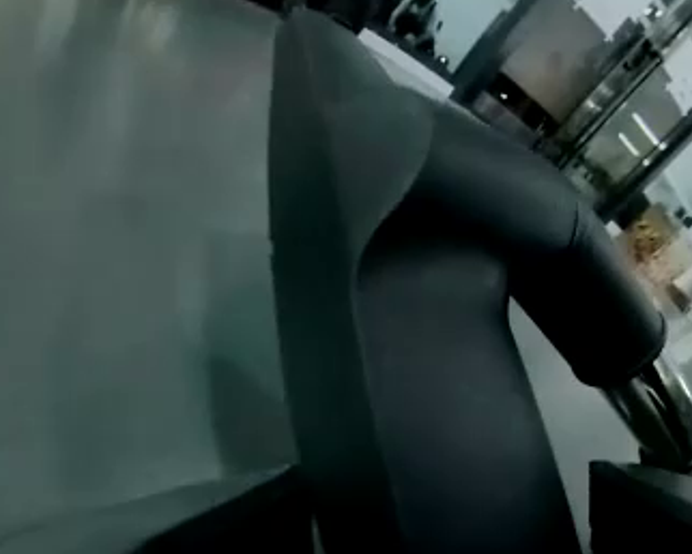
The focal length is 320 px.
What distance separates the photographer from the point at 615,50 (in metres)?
1.444

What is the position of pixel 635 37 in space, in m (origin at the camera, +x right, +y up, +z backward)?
(1.721, 1.710, -1.340)

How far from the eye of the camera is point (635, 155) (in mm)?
1856

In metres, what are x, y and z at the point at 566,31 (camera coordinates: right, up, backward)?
(1.218, 1.615, -1.473)

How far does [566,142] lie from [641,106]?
0.676 m

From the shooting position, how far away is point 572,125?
1843 millimetres

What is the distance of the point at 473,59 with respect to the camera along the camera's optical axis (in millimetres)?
1725

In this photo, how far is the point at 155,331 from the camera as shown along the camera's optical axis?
0.617 feet

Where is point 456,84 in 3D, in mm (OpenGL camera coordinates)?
(616, 1232, -1831)

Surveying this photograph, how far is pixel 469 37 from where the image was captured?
5.528ft

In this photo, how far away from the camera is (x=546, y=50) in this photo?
5.200 ft

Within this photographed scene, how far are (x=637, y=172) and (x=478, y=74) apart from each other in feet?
5.339

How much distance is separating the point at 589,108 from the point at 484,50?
2.890 ft

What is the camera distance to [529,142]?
2.000 metres

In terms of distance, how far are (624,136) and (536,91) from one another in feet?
2.793

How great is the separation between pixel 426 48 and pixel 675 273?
110.57 inches

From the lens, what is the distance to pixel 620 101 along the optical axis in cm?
163.5

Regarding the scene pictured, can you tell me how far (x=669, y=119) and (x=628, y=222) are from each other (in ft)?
3.324
